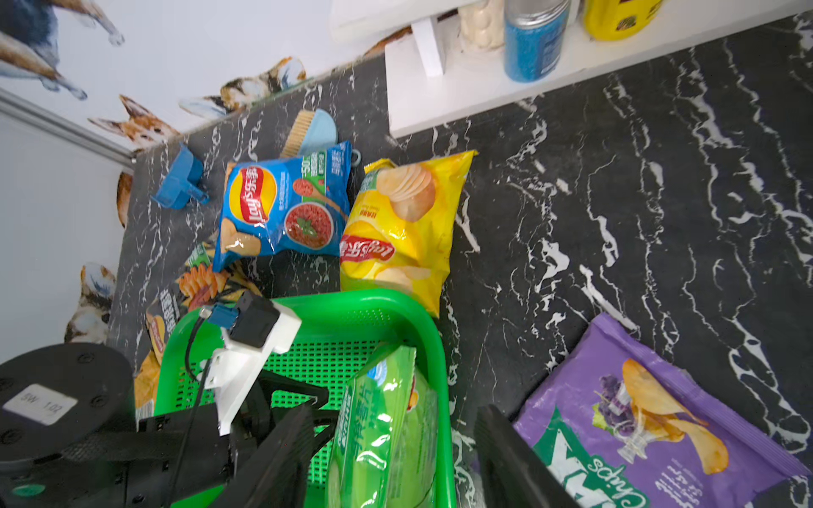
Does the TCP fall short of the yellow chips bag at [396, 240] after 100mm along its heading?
Yes.
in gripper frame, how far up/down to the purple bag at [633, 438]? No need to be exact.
The up/down move of the end effector in its own frame that lines it up with the purple bag at [633, 438] is 15cm down.
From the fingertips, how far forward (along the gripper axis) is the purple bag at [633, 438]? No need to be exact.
9cm from the fingertips.
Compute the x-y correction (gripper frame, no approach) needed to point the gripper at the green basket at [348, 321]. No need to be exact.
It's 6cm left and 13cm down in the gripper's frame.
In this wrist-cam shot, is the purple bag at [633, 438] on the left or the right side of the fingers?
Right!
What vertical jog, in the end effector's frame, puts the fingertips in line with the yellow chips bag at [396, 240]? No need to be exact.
Move 4cm down.
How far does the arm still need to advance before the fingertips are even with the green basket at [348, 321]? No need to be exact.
Around 21cm to go.
